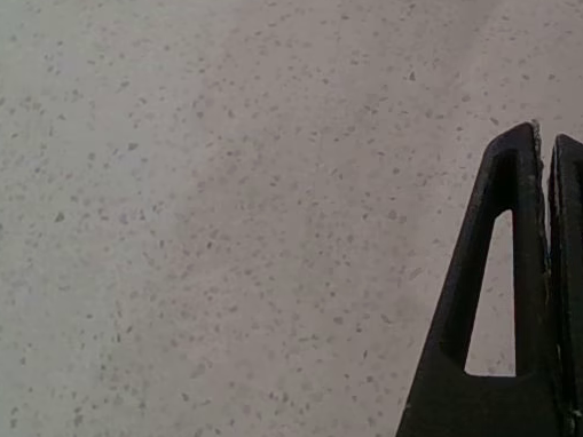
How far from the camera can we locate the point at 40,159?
15.69 inches

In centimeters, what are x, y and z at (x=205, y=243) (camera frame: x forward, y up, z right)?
(35.2, -1.1, -3.7)

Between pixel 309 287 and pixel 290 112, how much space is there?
9.7 centimetres

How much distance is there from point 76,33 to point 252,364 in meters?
0.224

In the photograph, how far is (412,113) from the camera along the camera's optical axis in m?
0.361

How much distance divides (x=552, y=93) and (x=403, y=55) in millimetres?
80

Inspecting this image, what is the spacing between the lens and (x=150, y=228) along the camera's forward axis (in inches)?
14.32

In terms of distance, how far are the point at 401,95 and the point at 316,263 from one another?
0.098 metres

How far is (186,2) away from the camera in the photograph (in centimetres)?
43.4

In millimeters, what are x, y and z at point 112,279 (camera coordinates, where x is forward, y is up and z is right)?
(355, -27, -76)

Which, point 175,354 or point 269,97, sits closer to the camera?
point 175,354

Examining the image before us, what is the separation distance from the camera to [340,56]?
0.390 m

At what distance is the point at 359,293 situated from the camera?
12.67 inches

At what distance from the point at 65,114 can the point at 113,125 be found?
0.028m

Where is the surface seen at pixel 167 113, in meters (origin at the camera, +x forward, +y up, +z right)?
(0.395, 0.053, -0.060)

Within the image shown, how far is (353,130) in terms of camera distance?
365mm

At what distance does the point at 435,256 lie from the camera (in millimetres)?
320

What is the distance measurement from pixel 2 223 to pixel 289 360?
0.521 feet

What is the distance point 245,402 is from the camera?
1.026ft
